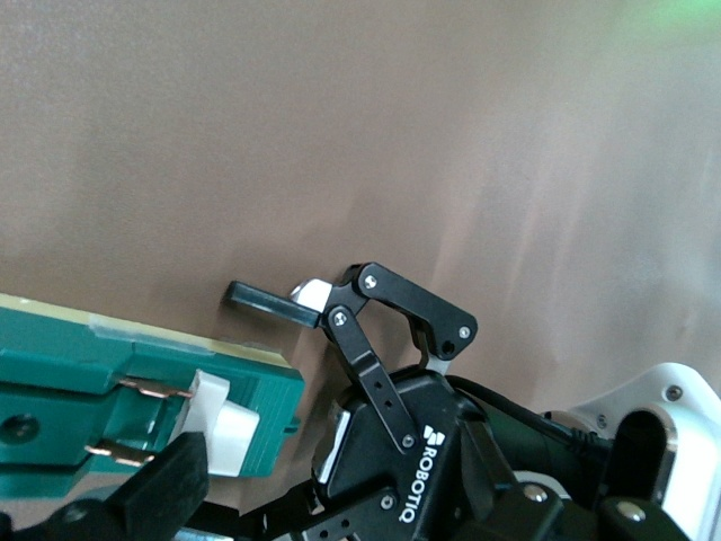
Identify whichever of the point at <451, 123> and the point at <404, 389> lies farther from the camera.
Seen from the camera, of the point at <451, 123> and the point at <404, 389> the further one is the point at <451, 123>.

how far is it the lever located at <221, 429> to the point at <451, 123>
A straight line from the lever located at <221, 429> to the point at <451, 123> would be 0.179 m long.

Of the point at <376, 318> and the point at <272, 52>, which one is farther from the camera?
Comparing the point at <272, 52> with the point at <376, 318>, the object at greater depth is the point at <376, 318>.

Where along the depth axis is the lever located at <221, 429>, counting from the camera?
Relative to the camera, the lever located at <221, 429> sits at a depth of 0.152 m.

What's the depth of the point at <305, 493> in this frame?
The camera sees the point at <305, 493> at a depth of 0.176 m.

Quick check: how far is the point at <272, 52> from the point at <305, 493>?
Straight-line distance, the point at <272, 52> to the point at <305, 493>: 0.177 m.

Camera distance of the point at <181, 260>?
The z-distance from the camera to the point at <181, 260> is 0.170 m.

